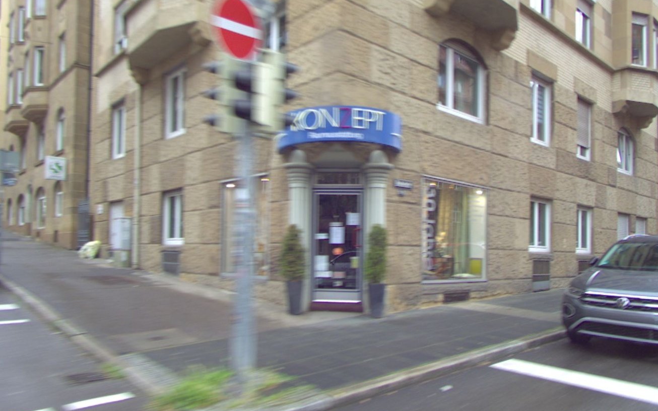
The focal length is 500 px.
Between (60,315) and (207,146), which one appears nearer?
(60,315)

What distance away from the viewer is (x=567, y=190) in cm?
1439

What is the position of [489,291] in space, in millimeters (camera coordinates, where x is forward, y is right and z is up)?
(11444, 3647, -1882)

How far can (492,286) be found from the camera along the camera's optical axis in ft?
37.8

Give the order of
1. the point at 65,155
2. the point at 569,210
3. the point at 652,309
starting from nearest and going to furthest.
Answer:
the point at 652,309 → the point at 569,210 → the point at 65,155

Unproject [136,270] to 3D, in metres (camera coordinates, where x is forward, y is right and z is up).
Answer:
(13.78, -5.43, -1.76)

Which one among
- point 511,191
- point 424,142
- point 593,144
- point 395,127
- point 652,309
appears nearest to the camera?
point 652,309

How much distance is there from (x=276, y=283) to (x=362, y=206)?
84.7 inches

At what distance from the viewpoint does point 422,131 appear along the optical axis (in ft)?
32.6

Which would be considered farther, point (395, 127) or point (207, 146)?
point (207, 146)

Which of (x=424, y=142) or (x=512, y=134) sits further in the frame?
(x=512, y=134)

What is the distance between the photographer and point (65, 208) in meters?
20.4

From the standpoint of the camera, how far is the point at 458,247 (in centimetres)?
1149

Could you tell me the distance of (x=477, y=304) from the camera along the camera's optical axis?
401 inches

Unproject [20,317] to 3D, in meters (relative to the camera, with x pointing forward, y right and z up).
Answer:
(7.69, -4.92, -1.72)

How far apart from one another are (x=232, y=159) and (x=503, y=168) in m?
6.31

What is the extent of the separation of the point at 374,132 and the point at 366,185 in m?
1.13

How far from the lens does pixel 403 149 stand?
9538 mm

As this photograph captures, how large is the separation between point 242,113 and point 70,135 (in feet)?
60.0

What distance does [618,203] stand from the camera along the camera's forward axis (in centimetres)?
1703

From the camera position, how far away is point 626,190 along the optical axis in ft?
57.6

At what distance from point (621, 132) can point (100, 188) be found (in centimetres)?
1790

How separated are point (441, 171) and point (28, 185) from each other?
78.2 ft
